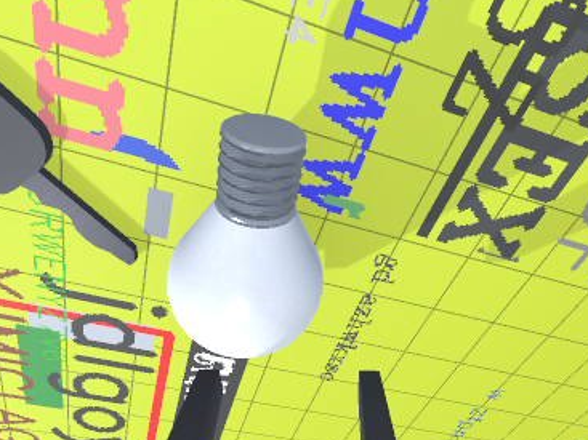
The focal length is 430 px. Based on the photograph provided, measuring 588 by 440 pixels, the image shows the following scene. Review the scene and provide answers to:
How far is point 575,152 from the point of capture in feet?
0.334

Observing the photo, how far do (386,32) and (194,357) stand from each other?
0.385 feet

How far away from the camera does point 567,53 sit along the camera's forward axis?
9.0 cm

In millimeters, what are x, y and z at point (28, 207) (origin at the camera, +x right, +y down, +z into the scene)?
(-68, -3, 117)

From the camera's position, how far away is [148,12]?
9.0cm

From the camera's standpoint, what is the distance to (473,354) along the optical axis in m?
0.144

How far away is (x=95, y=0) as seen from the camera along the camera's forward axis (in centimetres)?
9.0

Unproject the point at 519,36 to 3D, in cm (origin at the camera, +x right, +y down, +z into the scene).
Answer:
(4.7, -3.8, 8.9)

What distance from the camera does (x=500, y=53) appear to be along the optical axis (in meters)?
0.091

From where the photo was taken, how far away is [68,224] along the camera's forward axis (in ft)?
0.393

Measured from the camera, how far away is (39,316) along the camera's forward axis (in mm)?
139

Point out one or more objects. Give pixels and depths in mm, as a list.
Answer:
- bulb (249,247): 86 mm
